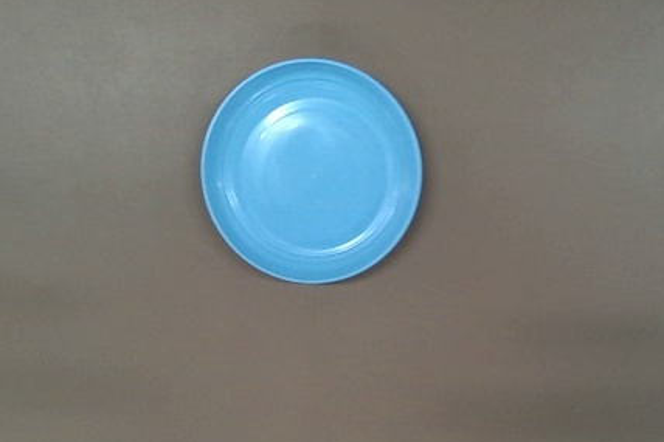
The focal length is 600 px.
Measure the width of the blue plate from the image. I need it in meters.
0.20m, roughly.
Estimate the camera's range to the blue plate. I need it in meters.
It's about 0.55m away.
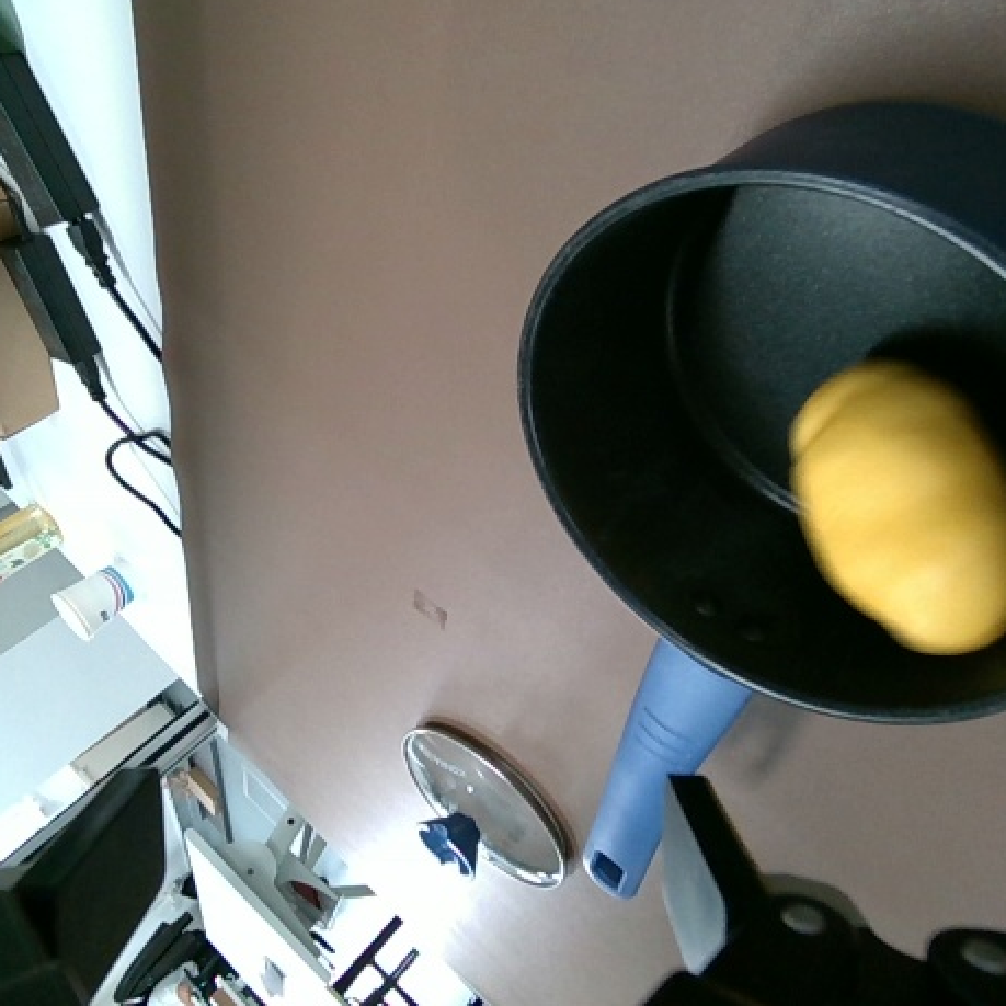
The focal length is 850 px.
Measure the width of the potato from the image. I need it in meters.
0.06m, roughly.
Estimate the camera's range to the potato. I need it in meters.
It's about 0.24m away.
